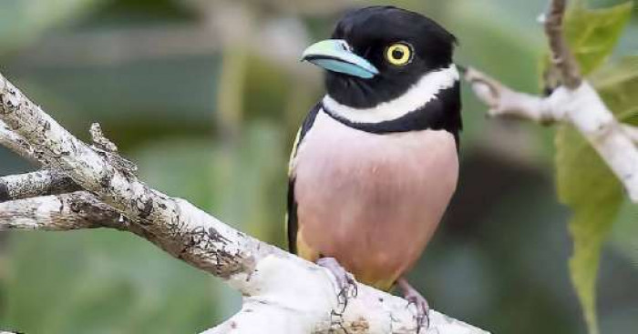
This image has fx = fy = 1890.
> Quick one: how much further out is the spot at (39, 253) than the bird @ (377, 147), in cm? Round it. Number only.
21
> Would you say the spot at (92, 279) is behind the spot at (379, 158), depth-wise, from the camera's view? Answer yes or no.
Yes
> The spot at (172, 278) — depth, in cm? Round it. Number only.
84
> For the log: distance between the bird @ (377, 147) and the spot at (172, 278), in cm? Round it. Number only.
22
